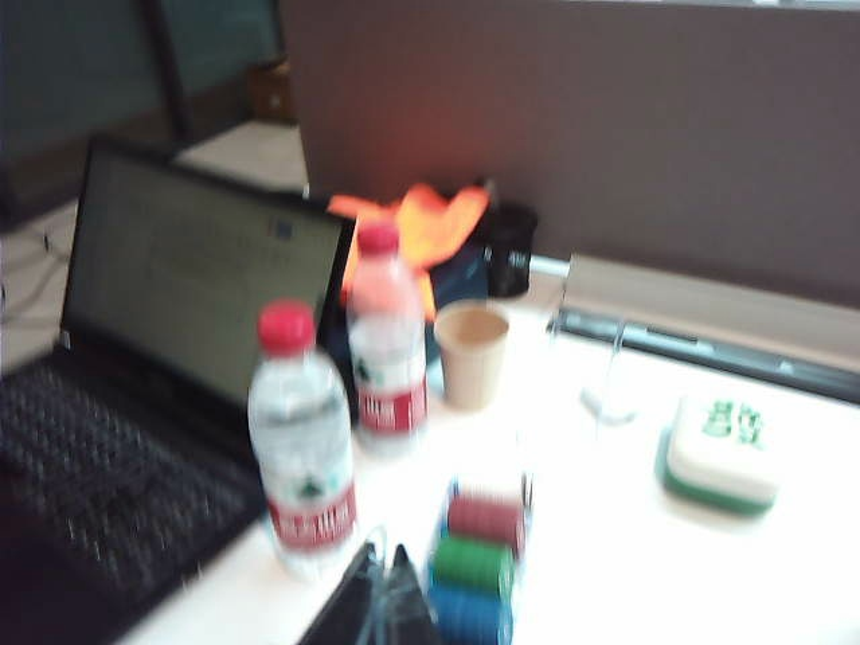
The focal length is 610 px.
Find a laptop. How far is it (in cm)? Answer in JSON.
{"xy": [149, 378], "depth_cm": 59.9}
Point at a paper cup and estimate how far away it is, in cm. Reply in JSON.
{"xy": [470, 352], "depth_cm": 55.6}
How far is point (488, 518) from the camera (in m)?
0.460
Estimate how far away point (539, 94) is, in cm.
69.9
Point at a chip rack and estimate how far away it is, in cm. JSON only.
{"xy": [477, 571], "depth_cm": 42.5}
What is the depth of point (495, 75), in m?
0.709
